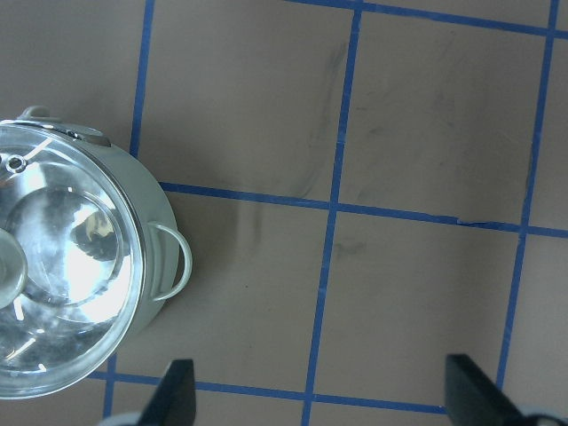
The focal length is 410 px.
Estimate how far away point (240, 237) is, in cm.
49.4
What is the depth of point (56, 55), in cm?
47.6
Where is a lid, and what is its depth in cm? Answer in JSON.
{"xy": [72, 259], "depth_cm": 43.1}
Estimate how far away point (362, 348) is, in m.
0.51
